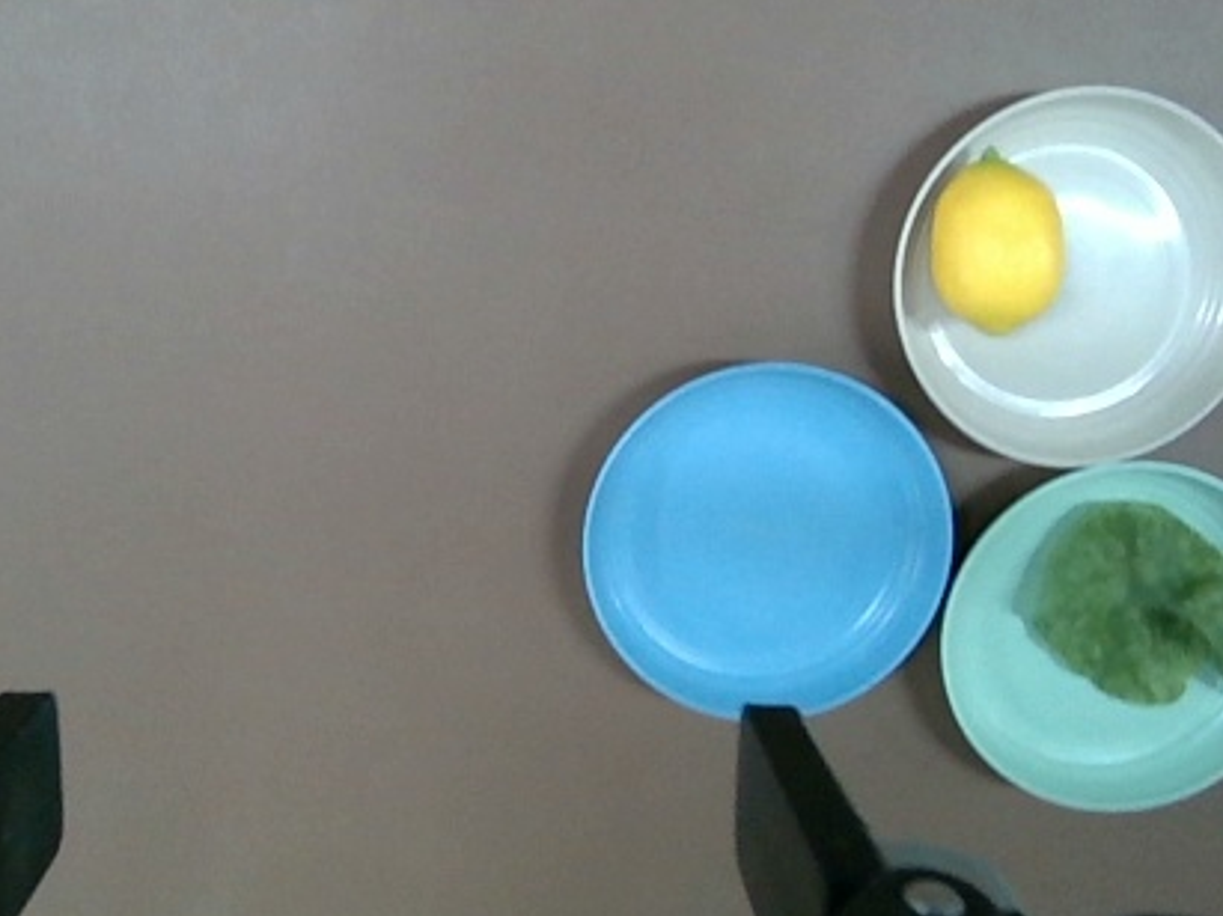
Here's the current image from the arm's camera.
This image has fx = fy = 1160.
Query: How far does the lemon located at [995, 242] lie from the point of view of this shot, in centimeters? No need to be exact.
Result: 55
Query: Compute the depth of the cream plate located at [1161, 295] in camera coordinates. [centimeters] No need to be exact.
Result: 61
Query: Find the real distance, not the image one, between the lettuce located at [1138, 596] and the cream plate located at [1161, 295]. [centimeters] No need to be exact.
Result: 16
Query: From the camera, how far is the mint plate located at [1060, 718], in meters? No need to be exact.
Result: 0.65
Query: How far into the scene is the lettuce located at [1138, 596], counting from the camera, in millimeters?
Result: 621
